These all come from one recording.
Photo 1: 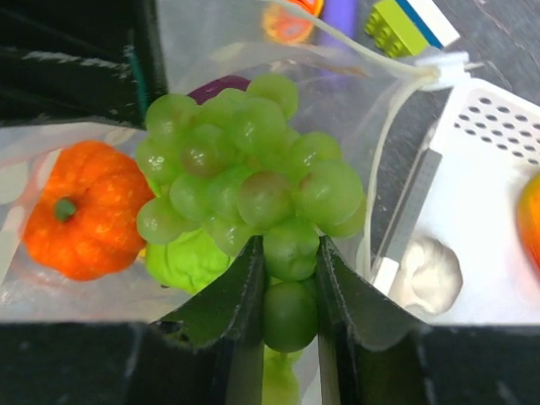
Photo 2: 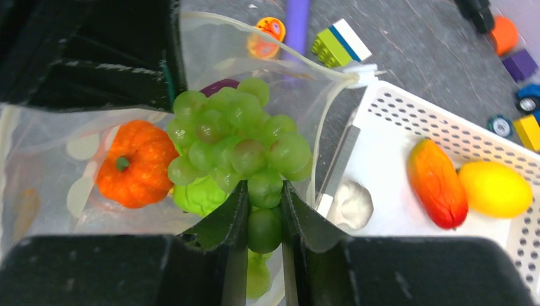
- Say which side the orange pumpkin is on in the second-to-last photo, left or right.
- left
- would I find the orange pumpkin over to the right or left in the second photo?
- left
